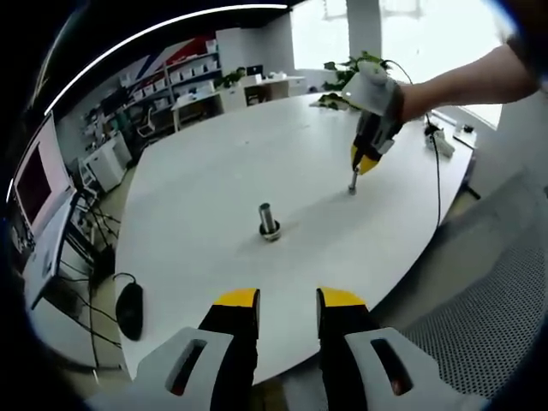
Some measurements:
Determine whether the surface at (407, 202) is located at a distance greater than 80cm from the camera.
Nope
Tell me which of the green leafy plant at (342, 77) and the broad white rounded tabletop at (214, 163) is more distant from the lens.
That's the green leafy plant.
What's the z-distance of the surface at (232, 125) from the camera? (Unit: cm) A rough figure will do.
Its depth is about 77cm.
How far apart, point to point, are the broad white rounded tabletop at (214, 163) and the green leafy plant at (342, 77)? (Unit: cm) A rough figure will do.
That's roughly 81cm.
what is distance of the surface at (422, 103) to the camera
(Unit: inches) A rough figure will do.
The surface at (422, 103) sits about 7in away.
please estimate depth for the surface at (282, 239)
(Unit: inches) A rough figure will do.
Roughly 12in from the viewpoint.
